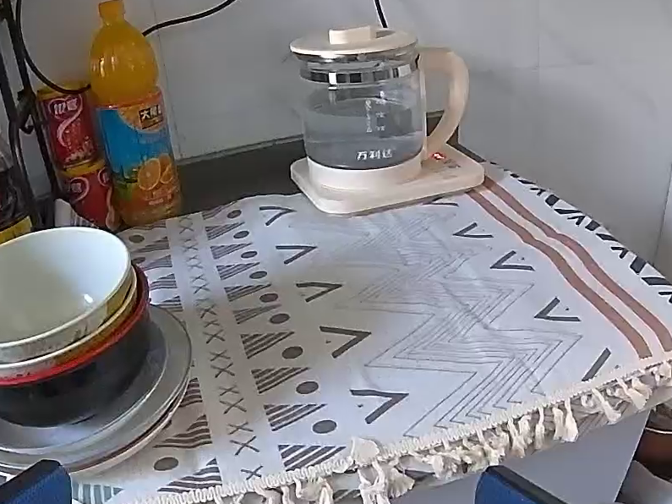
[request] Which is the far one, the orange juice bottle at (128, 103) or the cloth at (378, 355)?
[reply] orange juice bottle
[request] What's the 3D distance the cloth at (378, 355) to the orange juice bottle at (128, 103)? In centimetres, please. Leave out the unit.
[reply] 41.1
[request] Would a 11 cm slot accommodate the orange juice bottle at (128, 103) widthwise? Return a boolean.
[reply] True
